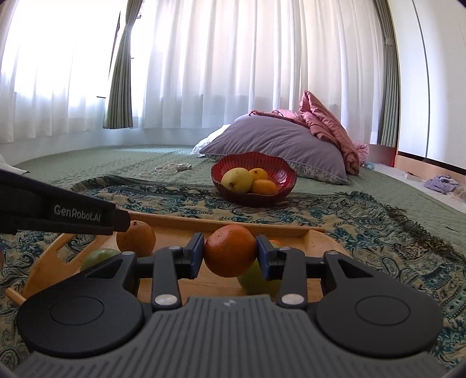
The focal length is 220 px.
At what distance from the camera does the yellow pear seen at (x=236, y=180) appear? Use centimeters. 48.9cm
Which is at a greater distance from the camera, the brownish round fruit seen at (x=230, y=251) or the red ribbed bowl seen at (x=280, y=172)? the red ribbed bowl
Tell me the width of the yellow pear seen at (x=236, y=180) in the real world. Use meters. 0.068m
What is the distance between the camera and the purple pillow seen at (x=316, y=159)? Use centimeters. 81.4cm
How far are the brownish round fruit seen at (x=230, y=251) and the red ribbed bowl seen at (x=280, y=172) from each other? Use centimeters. 47.2cm
